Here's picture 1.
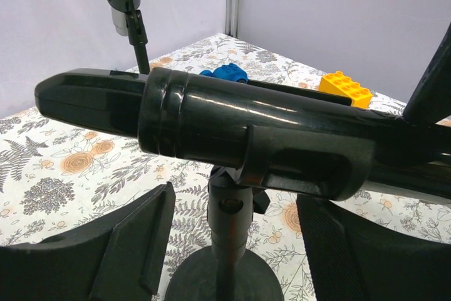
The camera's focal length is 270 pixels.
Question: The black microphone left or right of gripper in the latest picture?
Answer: right

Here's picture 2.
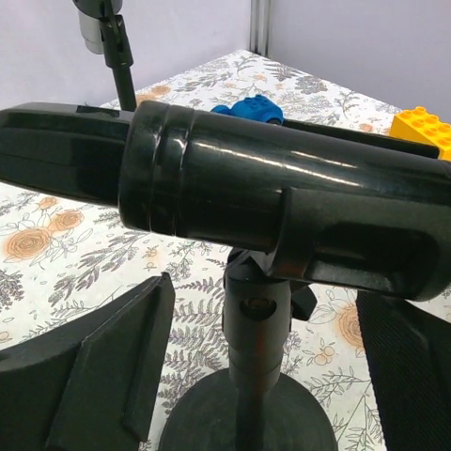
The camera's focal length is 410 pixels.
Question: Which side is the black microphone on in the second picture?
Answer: right

